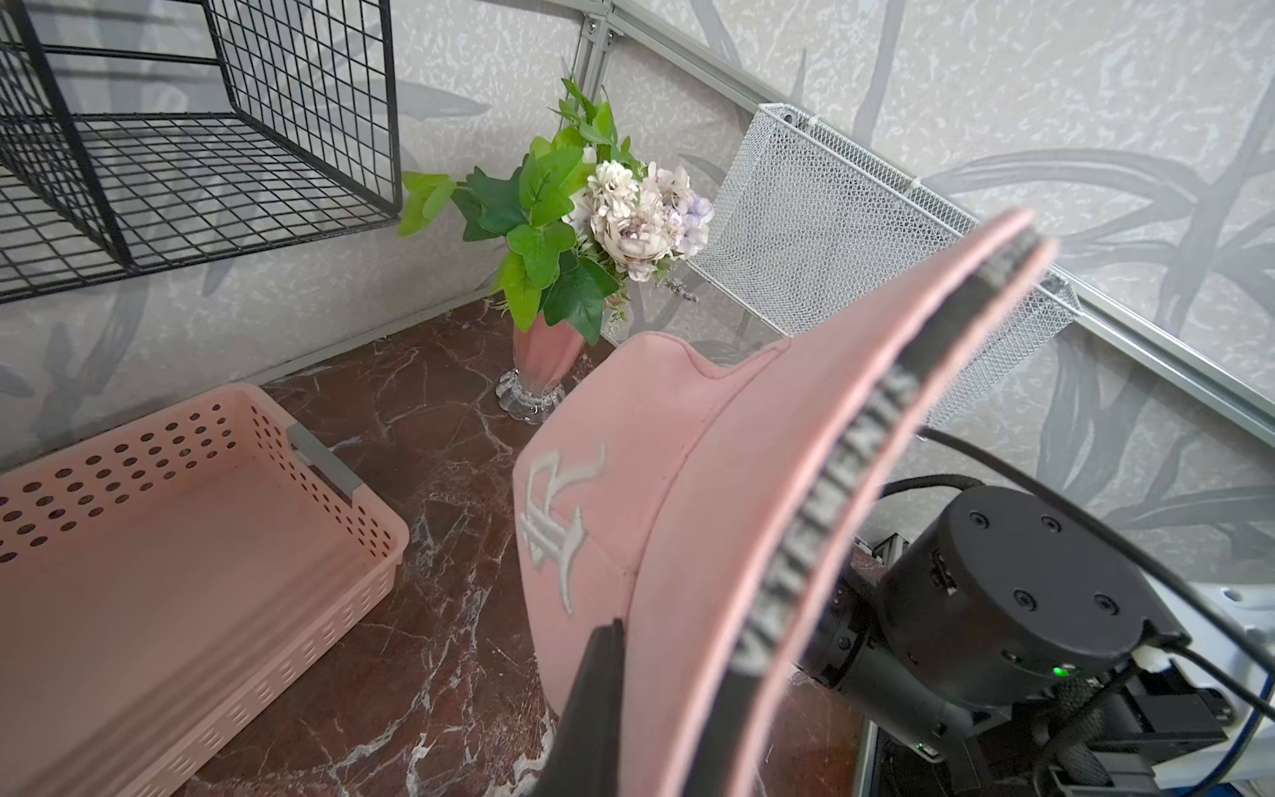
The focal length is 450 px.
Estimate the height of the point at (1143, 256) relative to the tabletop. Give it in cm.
It's 42.3 cm up.
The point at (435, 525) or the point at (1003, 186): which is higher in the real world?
It's the point at (1003, 186).
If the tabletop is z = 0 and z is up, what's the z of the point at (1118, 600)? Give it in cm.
It's 36.6 cm up.
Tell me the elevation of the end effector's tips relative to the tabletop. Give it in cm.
The tips are 35.1 cm up.
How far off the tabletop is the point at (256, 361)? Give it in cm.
Its height is 0.0 cm.
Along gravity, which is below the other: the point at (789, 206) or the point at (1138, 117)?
It's the point at (789, 206).
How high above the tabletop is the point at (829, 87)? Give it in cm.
It's 41.3 cm up.
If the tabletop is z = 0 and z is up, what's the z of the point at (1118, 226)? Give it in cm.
It's 43.3 cm up.
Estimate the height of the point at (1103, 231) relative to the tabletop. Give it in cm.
It's 42.4 cm up.
